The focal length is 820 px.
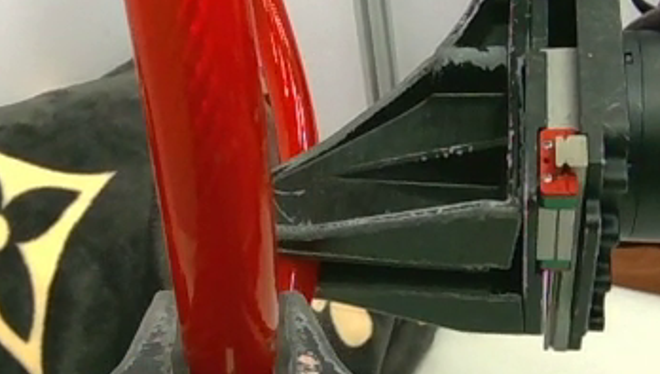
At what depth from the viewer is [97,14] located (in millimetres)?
694

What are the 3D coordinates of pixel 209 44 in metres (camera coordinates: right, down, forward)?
(-0.013, -0.015, 0.086)

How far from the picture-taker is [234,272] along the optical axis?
98 mm

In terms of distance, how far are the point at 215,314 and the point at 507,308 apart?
0.427ft

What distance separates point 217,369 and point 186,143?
32 millimetres

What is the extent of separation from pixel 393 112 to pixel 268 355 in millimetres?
133

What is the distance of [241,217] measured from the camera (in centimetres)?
9.5

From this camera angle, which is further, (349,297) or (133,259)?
(133,259)

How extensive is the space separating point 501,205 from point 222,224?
0.110 meters

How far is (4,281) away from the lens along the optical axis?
434mm

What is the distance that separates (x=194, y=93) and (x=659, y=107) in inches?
5.86

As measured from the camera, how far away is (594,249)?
0.197 meters

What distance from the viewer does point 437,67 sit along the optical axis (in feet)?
0.762

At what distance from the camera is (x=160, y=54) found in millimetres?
86

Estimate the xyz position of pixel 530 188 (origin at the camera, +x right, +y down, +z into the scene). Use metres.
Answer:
(0.044, 0.001, 0.187)

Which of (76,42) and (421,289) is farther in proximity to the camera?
(76,42)

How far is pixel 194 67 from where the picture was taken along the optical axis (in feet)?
0.283

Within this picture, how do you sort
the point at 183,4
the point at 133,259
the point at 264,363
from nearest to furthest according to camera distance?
the point at 183,4
the point at 264,363
the point at 133,259

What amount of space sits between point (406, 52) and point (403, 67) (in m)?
0.020

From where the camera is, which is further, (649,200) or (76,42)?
(76,42)

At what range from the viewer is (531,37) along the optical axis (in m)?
0.225

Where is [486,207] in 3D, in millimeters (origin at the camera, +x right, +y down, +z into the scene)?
(35, 5, 193)

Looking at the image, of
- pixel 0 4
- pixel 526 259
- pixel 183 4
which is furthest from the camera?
pixel 0 4
